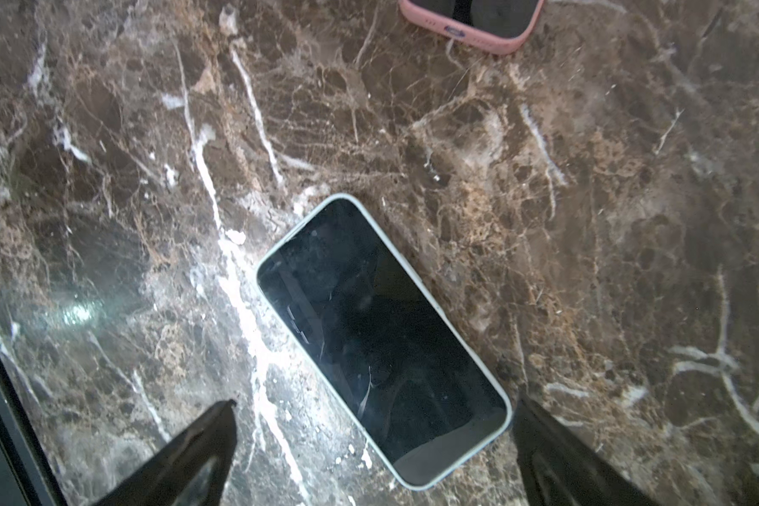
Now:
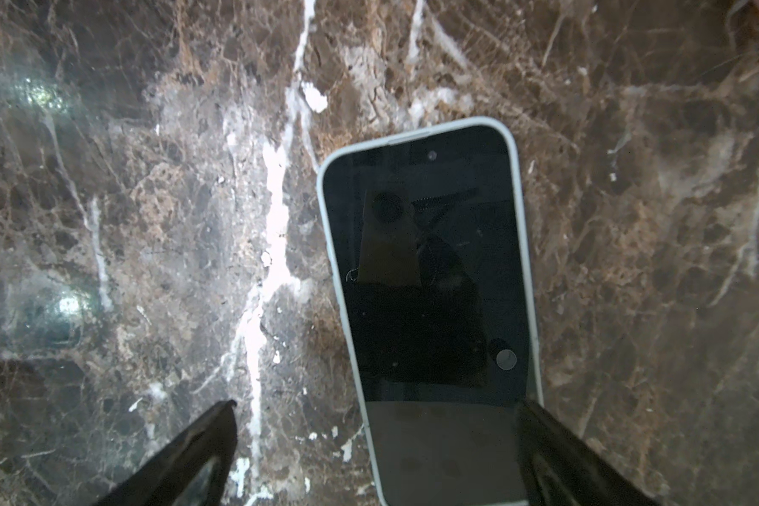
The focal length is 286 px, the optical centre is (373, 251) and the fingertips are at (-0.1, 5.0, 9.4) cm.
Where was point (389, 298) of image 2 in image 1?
[333, 335]
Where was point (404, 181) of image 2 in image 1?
[305, 257]
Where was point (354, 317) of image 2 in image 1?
[318, 360]
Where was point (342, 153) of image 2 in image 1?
[263, 260]
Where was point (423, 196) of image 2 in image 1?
[321, 259]
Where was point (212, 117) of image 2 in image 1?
[183, 282]
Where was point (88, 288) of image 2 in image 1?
[151, 433]
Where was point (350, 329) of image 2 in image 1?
[319, 368]
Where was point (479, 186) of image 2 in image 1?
[350, 235]
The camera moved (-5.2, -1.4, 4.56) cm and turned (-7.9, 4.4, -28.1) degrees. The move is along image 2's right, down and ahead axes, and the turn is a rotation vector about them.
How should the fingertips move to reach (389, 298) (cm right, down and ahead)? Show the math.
In image 1: (333, 335)
Lens distortion: small
Without the rotation = (333, 335) rotated by (7.9, -4.4, 28.1) degrees = (287, 263)
Disparity in x = 287 - 389 = -102 px
Pixels from centre = 287 - 373 = -86 px
Depth = (focal length × move right - pixels from centre × move ahead) / disparity = (286 × (-5.2) - (-86) × 4.56) / (-102) = (-1487.2 - (-392.16)) / (-102) = -1095.04 / (-102) = 10.7 cm
Right of the camera ≈ 0.6 cm
Down from the camera ≈ 1.6 cm
From the fingertips = (right, down, depth) - fingertips = (0.6, 1.6, 10.7) - (-0.1, 5.0, 9.4) = (0.7, -3.4, 1.3) cm
Between the fingers? no
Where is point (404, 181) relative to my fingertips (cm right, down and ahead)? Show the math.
In image 1: (305, 257)
Lens distortion: small
Without the rotation = (305, 257) rotated by (7.9, -4.4, 28.1) degrees = (296, 179)
Disparity in x = 296 - 404 = -108 px
Pixels from centre = 296 - 373 = -77 px
Depth = (focal length × move right - pixels from centre × move ahead) / disparity = (286 × (-5.2) - (-77) × 4.56) / (-108) = (-1487.2 - (-351.12)) / (-108) = -1136.08 / (-108) = 10.5 cm
Right of the camera ≈ 1.1 cm
Down from the camera ≈ -2.4 cm
From the fingertips = (right, down, depth) - fingertips = (1.1, -2.4, 10.5) - (-0.1, 5.0, 9.4) = (1.2, -7.4, 1.1) cm
Between the fingers? no
